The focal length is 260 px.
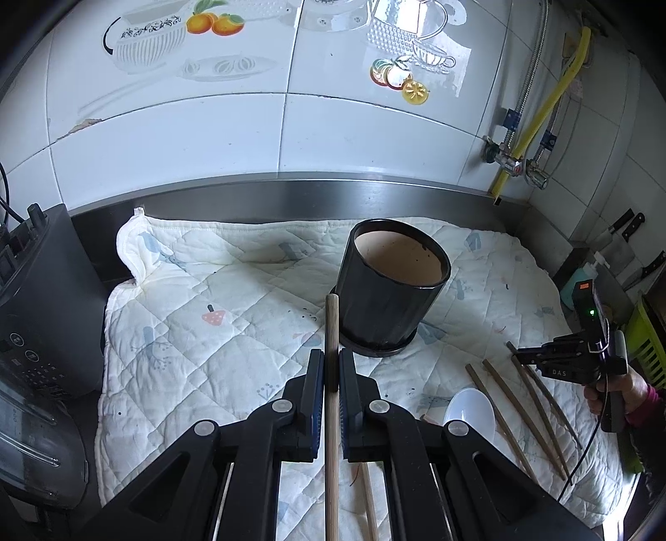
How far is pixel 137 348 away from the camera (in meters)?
0.22

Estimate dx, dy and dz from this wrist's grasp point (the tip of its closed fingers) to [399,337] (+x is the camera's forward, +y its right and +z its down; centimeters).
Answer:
(13.3, 7.1, 1.7)

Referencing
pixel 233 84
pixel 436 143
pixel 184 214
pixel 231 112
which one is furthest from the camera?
pixel 436 143

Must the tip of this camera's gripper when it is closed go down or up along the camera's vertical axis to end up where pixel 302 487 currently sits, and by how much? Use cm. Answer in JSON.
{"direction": "down", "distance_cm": 13.4}

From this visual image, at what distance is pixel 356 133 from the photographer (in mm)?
301

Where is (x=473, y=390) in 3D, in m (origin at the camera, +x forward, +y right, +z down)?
(0.233, 0.153, 0.111)

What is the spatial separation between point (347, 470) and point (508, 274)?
1.568 ft

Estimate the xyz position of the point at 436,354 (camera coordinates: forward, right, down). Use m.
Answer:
(0.292, 0.127, 0.081)

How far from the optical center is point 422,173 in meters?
0.39

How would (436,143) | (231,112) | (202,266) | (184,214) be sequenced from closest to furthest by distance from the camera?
(231,112)
(184,214)
(202,266)
(436,143)

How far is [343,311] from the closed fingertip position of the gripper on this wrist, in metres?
0.14

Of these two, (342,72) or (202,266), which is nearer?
(342,72)

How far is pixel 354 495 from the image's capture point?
0.17 meters

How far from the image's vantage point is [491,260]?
45.9 centimetres

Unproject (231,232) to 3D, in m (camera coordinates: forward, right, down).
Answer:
(0.310, -0.133, -0.074)

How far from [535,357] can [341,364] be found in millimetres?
322

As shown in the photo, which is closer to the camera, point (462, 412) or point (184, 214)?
point (462, 412)

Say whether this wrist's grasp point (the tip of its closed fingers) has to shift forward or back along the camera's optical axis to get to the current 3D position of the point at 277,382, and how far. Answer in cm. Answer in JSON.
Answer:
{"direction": "forward", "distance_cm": 10.6}

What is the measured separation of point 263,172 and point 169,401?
0.960 feet

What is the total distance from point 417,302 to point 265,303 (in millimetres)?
176

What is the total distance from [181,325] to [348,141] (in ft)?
1.04

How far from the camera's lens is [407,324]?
24.5cm

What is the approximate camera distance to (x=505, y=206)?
0.48 m

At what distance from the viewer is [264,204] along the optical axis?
31.0cm

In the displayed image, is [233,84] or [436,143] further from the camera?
[436,143]

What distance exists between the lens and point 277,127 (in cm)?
26.3

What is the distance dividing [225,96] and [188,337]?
277 mm
